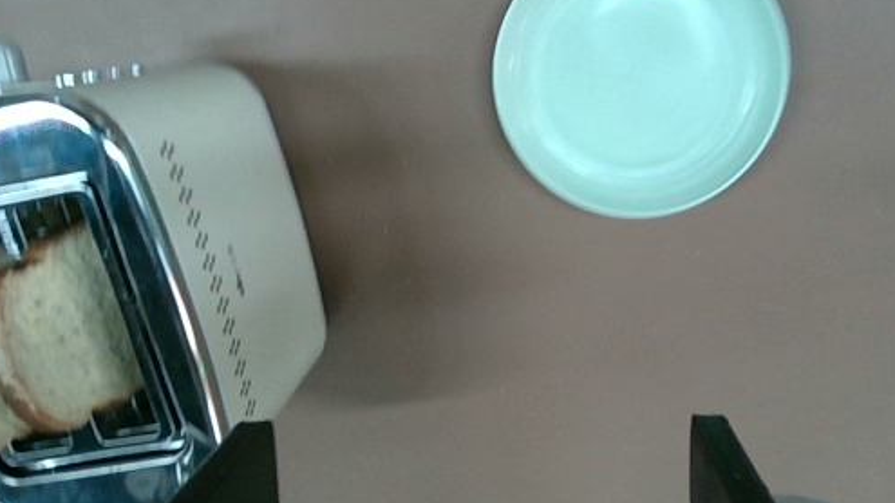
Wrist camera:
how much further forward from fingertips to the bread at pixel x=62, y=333 0.188 meters
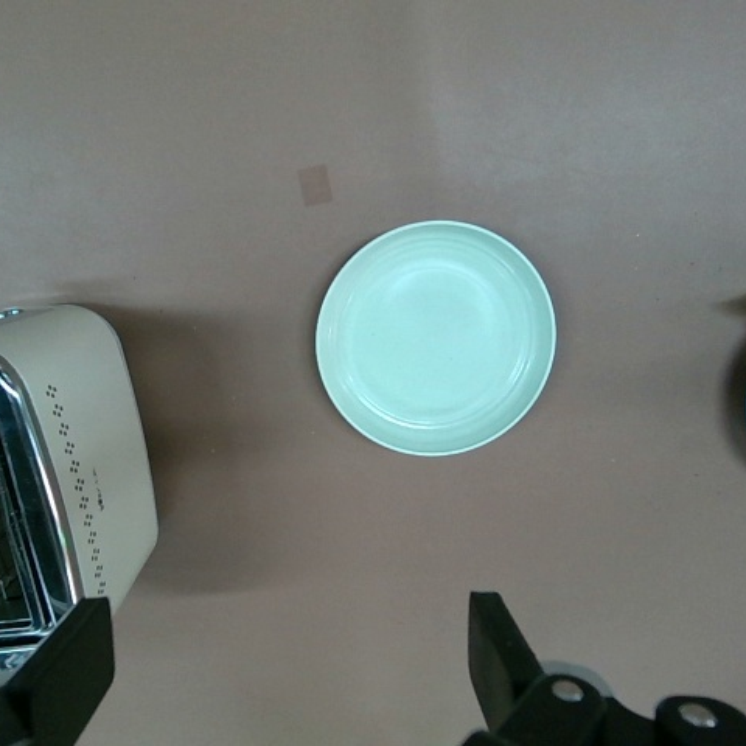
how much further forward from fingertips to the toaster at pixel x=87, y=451 0.252 meters
